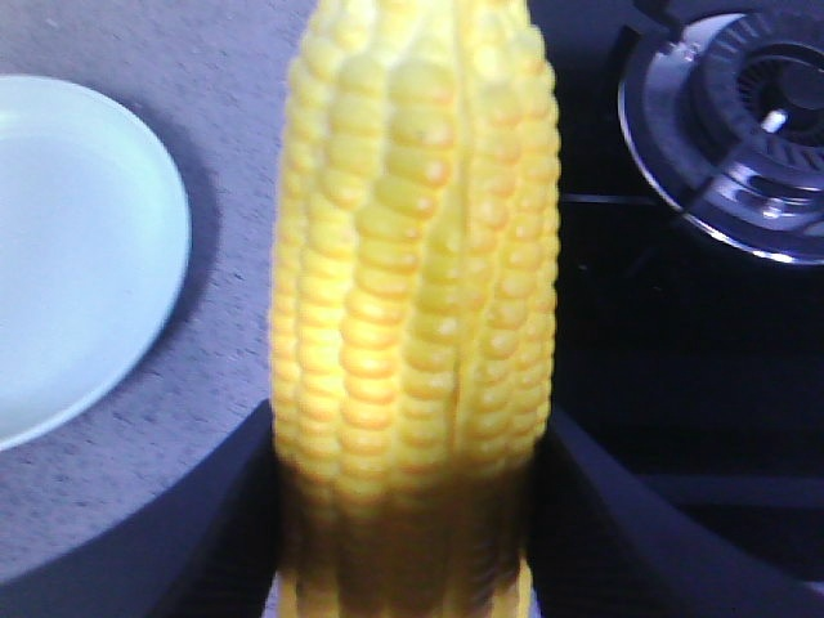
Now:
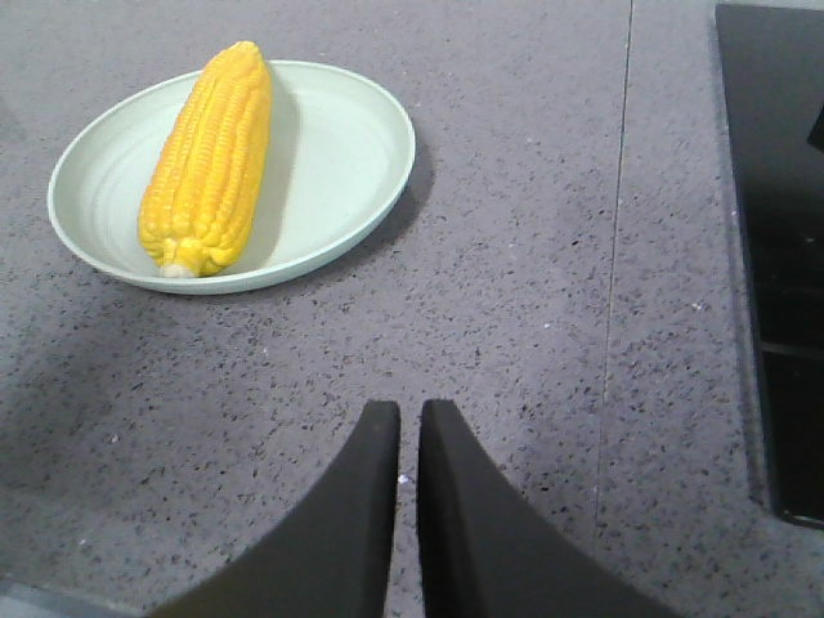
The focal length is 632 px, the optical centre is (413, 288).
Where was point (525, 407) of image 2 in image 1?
hidden
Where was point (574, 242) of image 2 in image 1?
hidden
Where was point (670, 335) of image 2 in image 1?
hidden
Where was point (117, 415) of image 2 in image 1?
out of view
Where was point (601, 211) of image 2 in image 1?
hidden
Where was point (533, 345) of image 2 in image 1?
hidden
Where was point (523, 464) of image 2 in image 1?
hidden
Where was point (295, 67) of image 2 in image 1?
[21, 84]
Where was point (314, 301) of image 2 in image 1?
[114, 414]
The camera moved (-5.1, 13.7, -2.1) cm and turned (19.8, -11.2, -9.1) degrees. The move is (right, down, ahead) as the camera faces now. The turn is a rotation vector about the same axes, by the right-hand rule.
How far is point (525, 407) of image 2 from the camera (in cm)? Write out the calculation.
Same point in image 1: hidden, so can't triangulate
Depth by eye ≈ 25.9 cm
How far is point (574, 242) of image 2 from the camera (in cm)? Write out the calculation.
Same point in image 1: hidden, so can't triangulate
Depth by eye ≈ 32.4 cm
